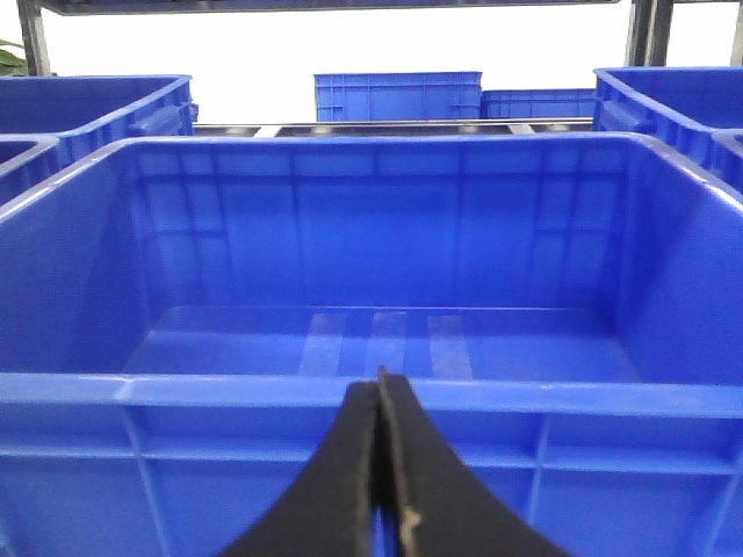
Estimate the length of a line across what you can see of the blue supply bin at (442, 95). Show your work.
True size ≈ 42.0 cm
Edge pixels: (316, 98), (480, 95)
Apparent size = √((480 − 316)² + (98 − 95)²) = 164 px
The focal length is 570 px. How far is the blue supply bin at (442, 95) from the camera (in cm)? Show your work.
Distance from the camera = focal length × true size ÷ apparent size = 570 × 42.0 ÷ 164 = 146.0 cm
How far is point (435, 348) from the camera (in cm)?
47.3
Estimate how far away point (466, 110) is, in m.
1.478
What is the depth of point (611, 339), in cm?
48.0
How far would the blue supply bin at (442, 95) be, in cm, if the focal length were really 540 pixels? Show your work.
Distance from the camera = focal length × true size ÷ apparent size = 540 × 42.0 ÷ 164 = 138.3 cm
